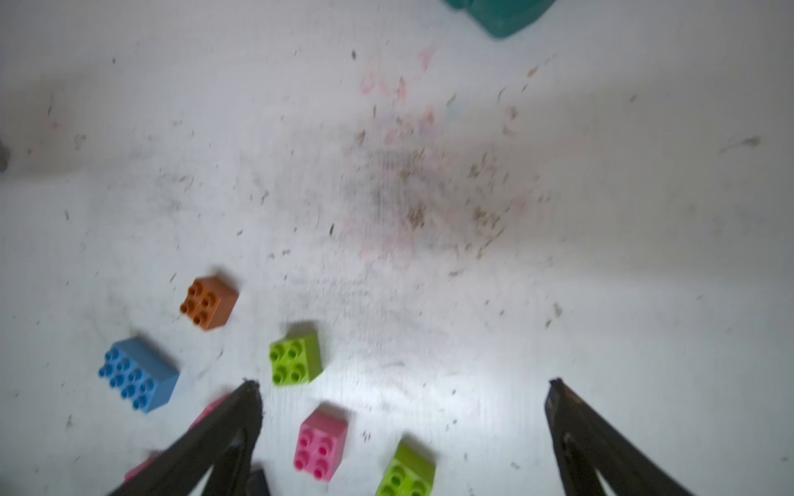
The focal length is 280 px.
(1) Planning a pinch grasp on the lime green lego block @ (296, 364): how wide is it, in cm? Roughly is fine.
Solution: around 4 centimeters
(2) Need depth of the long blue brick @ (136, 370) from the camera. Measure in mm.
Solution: around 251 millimeters
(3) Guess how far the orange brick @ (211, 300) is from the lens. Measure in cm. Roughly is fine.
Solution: around 23 centimeters
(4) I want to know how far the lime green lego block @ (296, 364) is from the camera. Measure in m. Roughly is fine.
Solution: around 0.22 meters
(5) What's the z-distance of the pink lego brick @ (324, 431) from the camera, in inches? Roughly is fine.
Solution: around 8 inches
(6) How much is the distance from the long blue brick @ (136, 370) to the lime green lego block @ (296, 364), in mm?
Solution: around 163 millimeters
